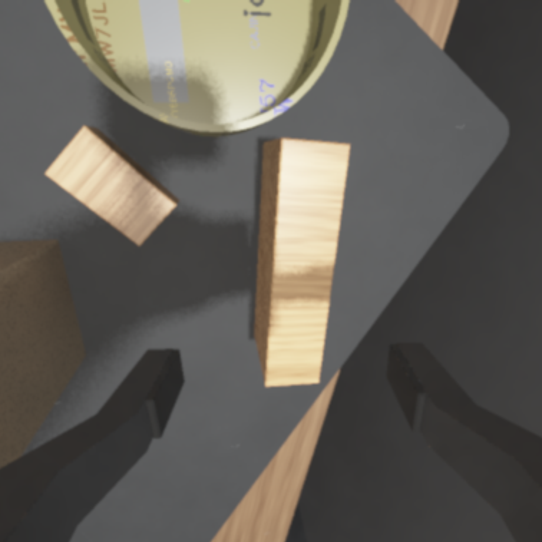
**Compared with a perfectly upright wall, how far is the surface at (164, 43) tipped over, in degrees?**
90

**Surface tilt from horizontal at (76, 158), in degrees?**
0

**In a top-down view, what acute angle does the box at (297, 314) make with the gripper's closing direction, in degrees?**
84

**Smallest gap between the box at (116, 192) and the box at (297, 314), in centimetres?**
5

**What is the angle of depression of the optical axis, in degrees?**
68

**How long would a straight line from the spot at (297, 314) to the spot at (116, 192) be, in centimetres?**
12

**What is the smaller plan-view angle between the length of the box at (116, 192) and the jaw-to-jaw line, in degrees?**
47

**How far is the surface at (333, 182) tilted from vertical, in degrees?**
90

